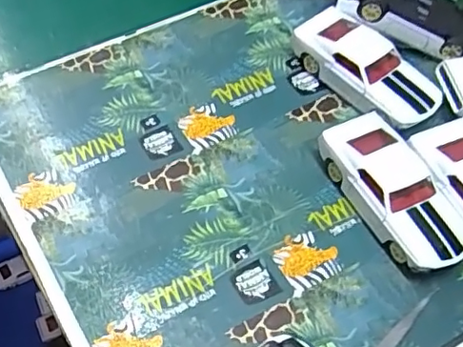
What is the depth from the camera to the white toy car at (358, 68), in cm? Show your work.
Edge pixels: (303, 22), (429, 118)
Physical size parallel to the image plane ≈ 13.0 cm
Size in the image = √((429 - 303)² + (118 - 22)²) = 158 px
Focal length ≈ 560 px
Distance from the camera = focal length × physical size / size in the image = 560 × 13.0 / 158 = 46.1 cm
